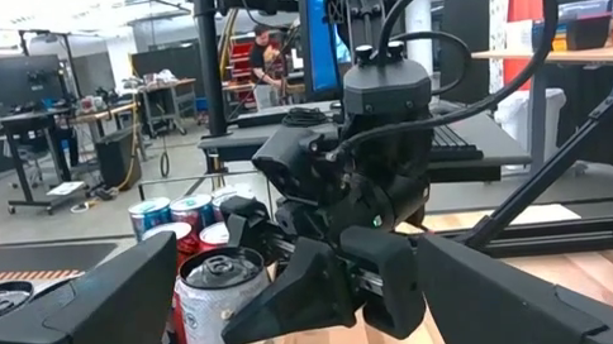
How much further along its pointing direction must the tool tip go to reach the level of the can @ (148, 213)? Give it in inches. 14.2
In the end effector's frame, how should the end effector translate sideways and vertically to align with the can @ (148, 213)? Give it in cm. left by 14.9, down by 15.6
